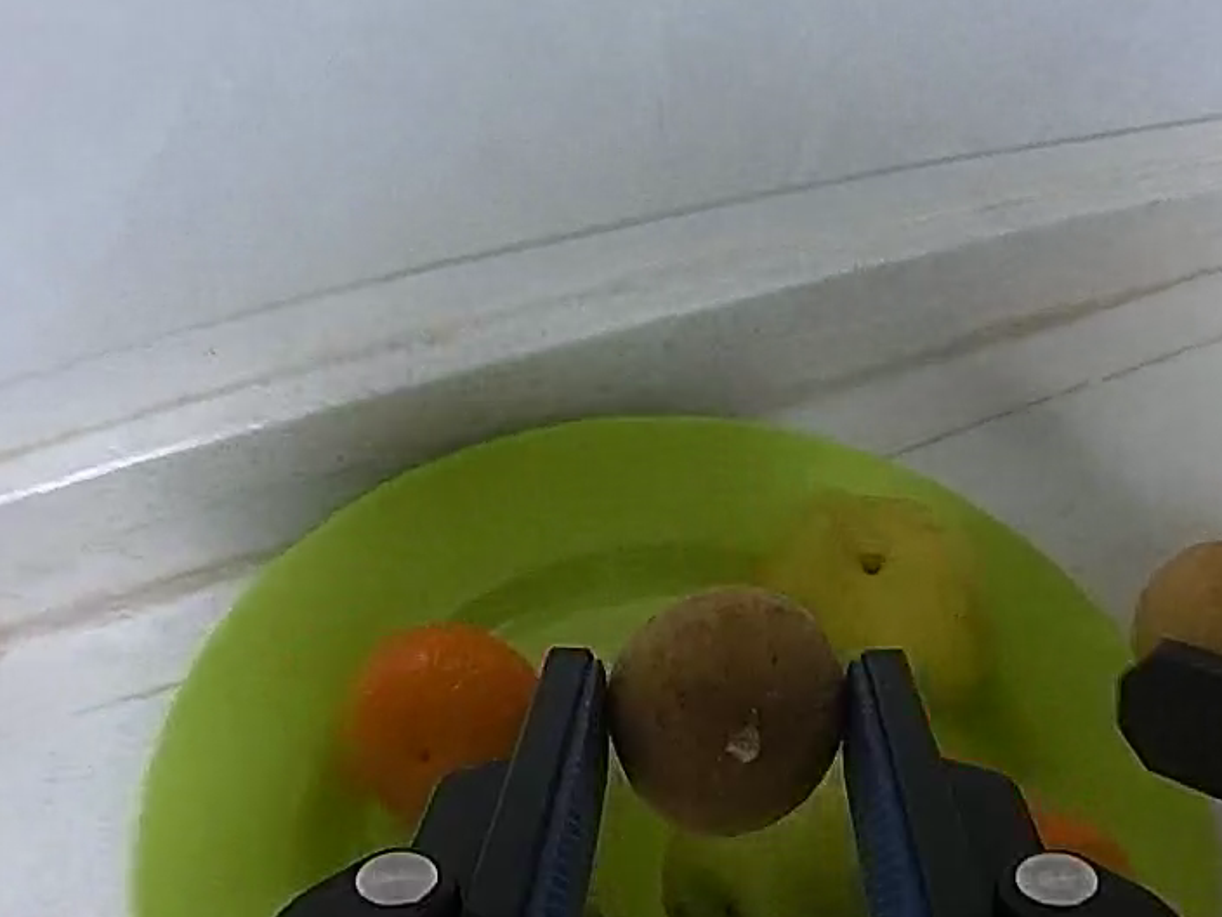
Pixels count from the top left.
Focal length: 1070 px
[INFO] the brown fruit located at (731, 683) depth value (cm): 10.9
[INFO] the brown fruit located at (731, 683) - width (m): 0.024
